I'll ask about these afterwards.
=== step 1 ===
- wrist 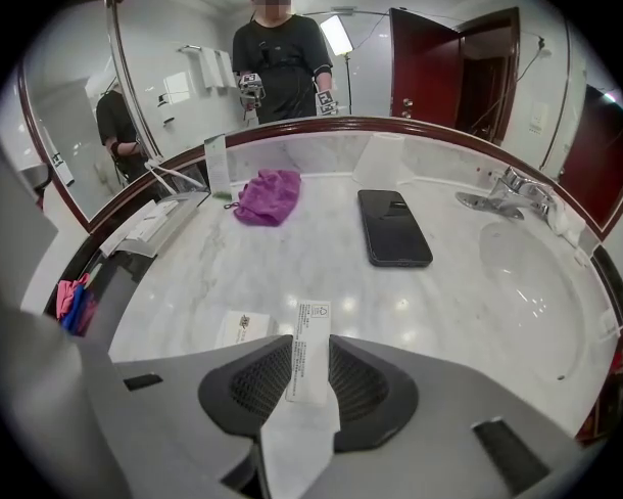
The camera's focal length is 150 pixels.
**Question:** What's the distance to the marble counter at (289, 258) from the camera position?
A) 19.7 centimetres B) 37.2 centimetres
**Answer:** A

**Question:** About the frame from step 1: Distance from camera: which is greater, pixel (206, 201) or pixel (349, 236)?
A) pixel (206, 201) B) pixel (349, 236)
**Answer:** A

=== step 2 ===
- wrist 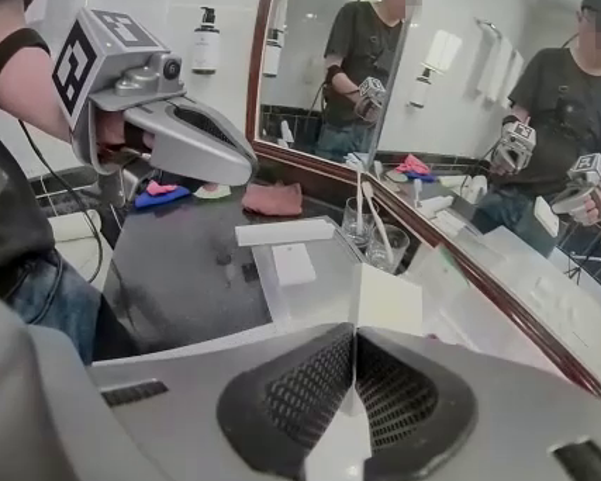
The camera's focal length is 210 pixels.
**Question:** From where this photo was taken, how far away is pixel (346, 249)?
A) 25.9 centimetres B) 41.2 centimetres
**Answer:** B

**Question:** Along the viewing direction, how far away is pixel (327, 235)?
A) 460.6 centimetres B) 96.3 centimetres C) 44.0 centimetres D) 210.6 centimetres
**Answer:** C

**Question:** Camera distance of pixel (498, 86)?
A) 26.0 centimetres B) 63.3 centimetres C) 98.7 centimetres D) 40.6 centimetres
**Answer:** B

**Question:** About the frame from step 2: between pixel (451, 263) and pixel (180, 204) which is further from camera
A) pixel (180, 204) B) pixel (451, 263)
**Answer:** A

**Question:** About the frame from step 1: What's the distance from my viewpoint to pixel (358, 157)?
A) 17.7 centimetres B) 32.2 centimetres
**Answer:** B

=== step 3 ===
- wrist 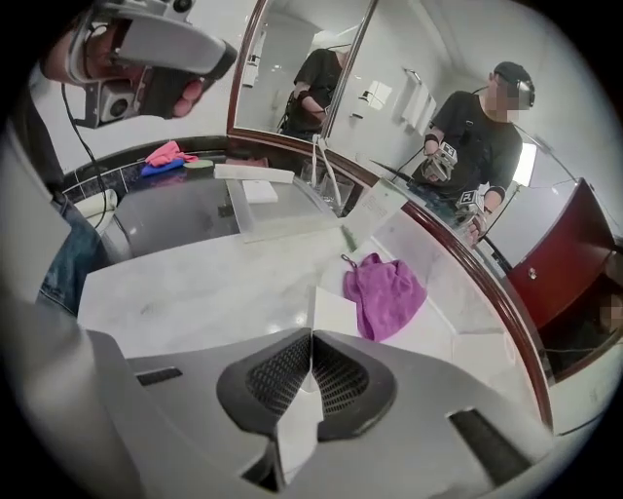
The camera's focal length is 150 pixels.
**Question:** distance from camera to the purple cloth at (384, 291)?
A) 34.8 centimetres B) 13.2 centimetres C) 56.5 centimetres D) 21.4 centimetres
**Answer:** D

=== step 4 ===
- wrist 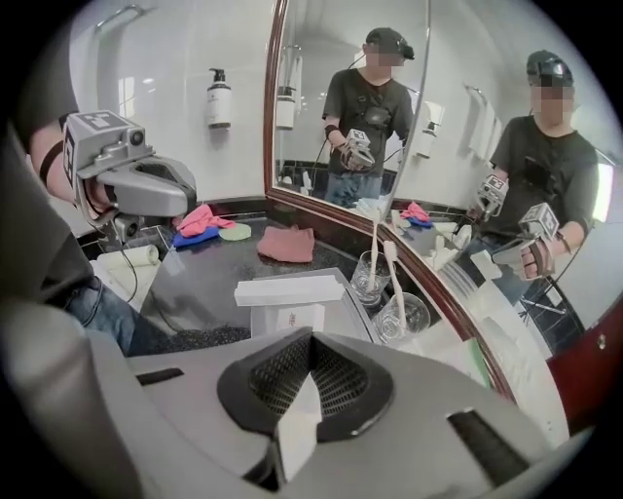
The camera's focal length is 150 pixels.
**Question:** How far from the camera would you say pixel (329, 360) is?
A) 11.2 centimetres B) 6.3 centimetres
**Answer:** B

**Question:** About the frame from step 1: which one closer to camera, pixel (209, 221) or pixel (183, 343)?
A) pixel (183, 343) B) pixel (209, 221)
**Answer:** A

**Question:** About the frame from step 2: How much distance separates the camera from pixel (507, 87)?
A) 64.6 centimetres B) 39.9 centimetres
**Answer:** A

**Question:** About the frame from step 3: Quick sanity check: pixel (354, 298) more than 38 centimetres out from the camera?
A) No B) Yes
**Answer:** A

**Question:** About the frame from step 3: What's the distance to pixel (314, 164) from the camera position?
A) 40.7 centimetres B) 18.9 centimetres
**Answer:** A

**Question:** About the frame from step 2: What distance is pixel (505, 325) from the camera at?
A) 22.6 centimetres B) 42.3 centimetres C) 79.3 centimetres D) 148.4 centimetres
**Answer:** A

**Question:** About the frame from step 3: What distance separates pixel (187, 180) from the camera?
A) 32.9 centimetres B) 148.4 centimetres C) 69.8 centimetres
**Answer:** A

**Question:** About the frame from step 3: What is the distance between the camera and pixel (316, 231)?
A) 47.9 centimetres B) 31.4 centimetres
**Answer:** B

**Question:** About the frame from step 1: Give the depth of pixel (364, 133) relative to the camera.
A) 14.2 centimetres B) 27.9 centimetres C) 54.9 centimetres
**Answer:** B

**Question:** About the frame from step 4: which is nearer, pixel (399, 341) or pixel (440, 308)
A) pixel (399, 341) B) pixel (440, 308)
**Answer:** B

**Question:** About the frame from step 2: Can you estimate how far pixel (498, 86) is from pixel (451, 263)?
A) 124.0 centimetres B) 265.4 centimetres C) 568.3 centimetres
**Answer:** A

